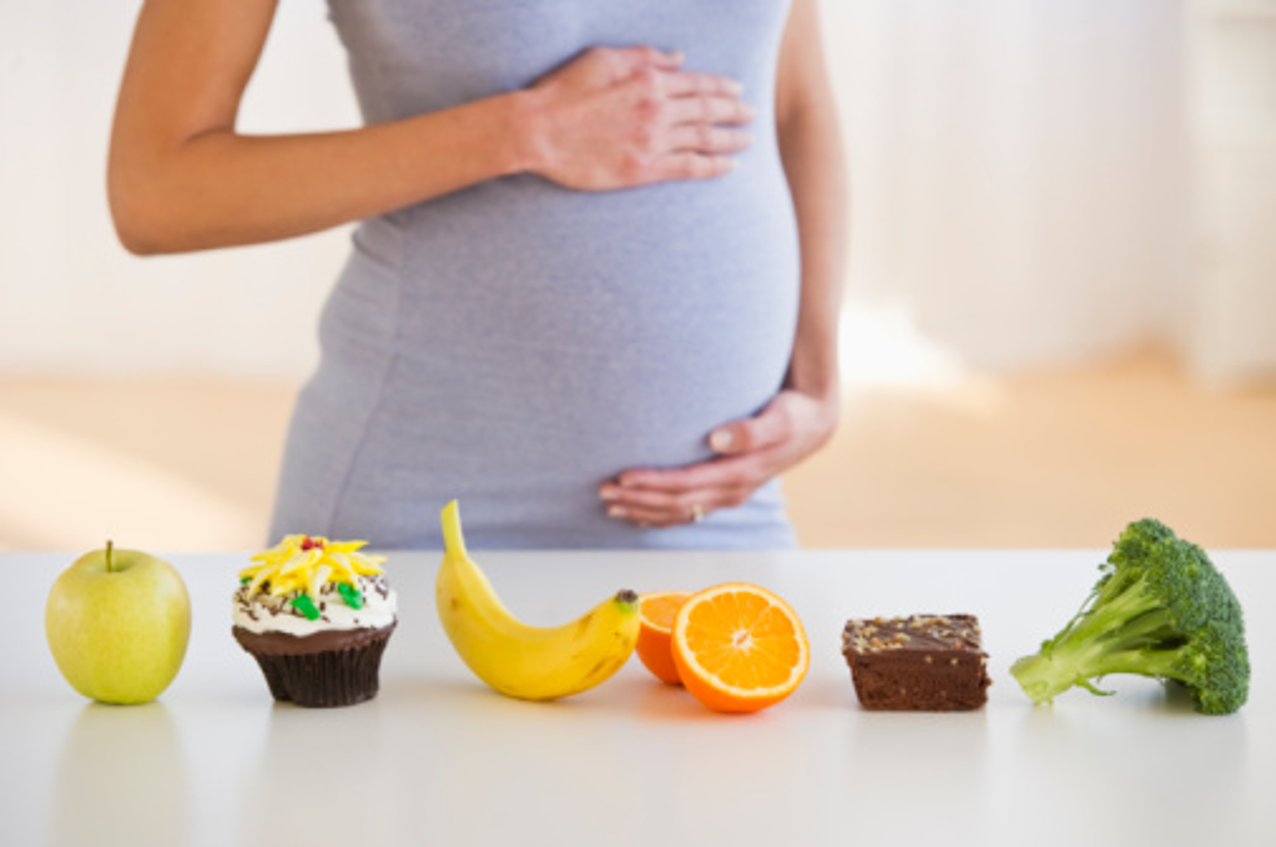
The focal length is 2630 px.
Checking: how far is the chocolate brownie at (x=916, y=661) from my camera right now?
[1] 4.5 ft [2] 9.4 ft
Answer:
1
distance from camera to the broccoli at (x=1151, y=626)?
[1] 7.5 ft [2] 4.6 ft [3] 2.8 ft
Answer:
2
Work out how far the cupcake at (x=316, y=618) is from the broccoli at (x=1151, y=626).
[1] 2.9 ft [2] 11.6 ft [3] 5.8 ft [4] 1.4 ft
Answer:
4
Work out how far the paper cupcake liner at (x=326, y=674) is from the chocolate brownie at (x=916, y=661).
[1] 1.7 ft [2] 1.0 ft
Answer:
2
What's the distance to the green apple at (x=119, y=626) from the camera position?
[1] 8.0 ft [2] 4.5 ft
Answer:
2
If you stretched a string from the green apple at (x=119, y=626) straight to the banana at (x=520, y=641), how long would it be?
[1] 1.3 ft [2] 0.7 ft [3] 0.4 ft
Answer:
2
